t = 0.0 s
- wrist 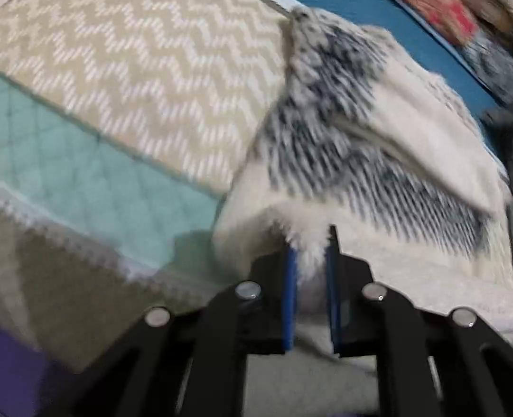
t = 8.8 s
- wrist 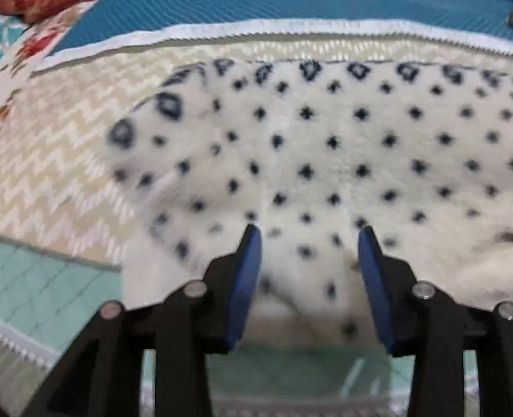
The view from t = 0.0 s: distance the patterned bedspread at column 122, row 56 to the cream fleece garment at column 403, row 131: 12.1 in
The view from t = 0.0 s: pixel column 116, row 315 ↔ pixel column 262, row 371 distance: 4.8 in
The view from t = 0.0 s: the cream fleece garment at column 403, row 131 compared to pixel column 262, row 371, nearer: pixel column 262, row 371
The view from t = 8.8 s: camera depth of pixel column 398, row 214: 5.7 in
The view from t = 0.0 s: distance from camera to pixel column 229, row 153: 10.1 in
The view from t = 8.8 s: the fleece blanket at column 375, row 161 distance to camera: 5.7 in
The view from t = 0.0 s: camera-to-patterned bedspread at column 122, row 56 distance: 8.8 in
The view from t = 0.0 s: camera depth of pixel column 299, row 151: 10.5 in
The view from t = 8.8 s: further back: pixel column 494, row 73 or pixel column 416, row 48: pixel column 416, row 48
